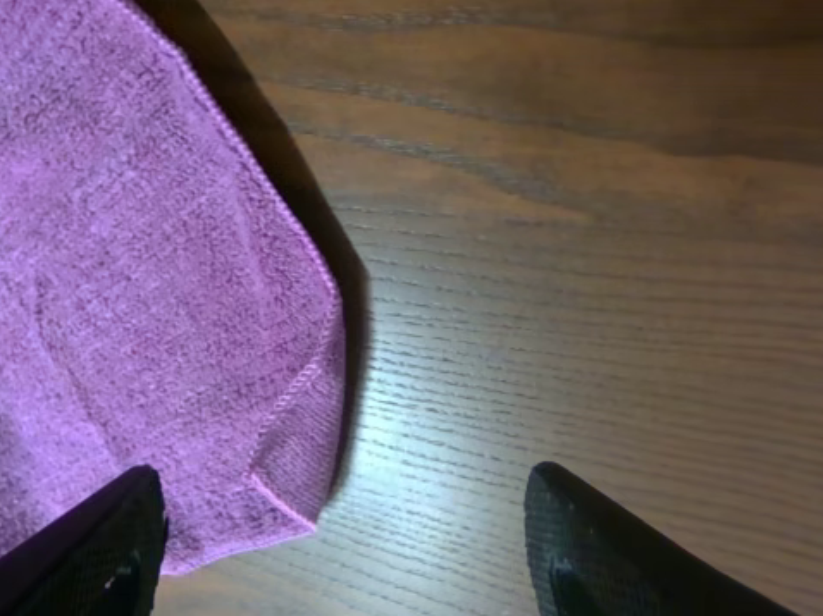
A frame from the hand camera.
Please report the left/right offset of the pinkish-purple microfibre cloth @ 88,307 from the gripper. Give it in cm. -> left 10.6
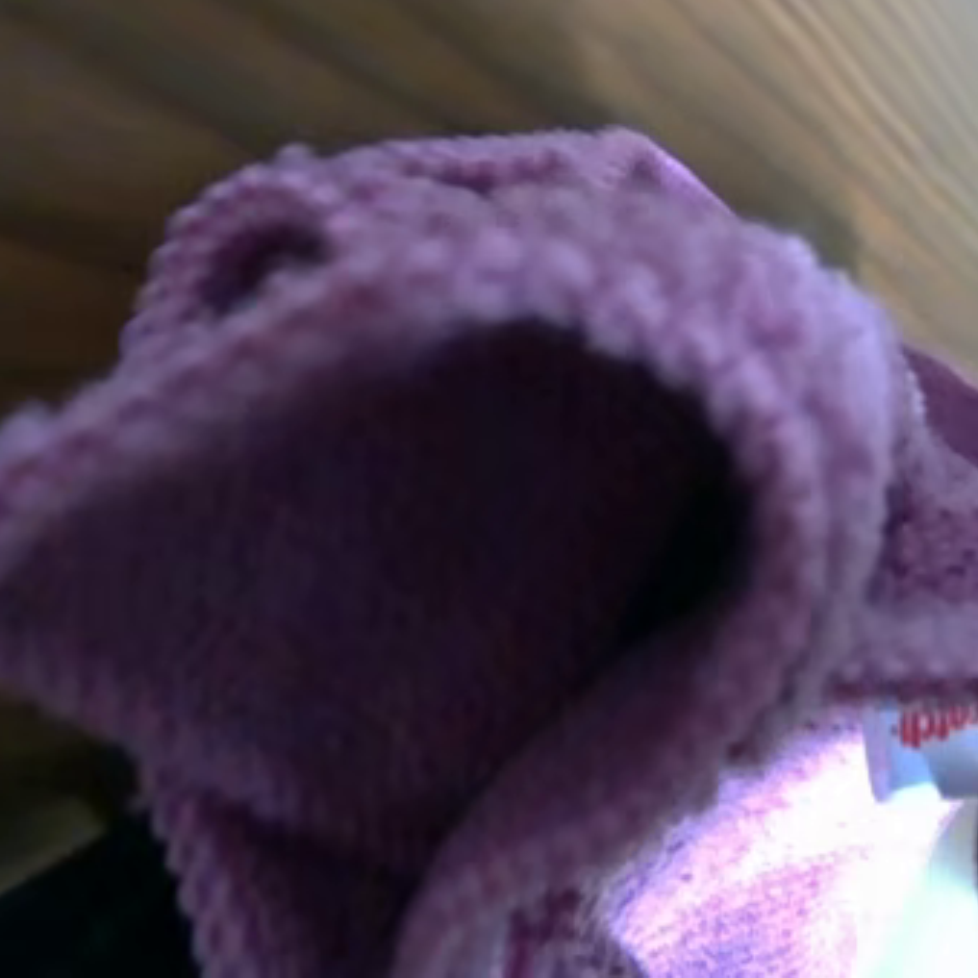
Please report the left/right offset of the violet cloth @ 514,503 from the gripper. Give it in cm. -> left 0.7
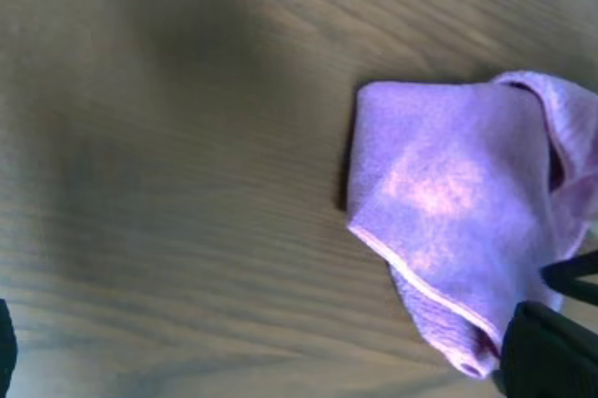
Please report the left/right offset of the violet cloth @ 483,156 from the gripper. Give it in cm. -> right 13.1
